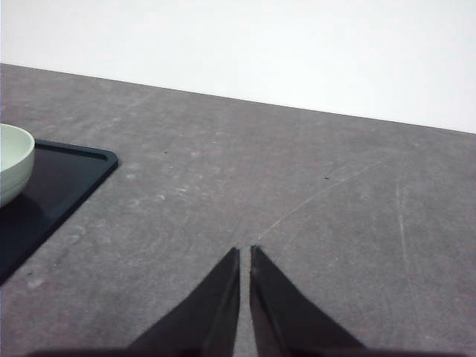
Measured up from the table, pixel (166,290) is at 0.0 centimetres.
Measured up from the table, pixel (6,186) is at 4.5 centimetres.
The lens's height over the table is 22.1 centimetres.
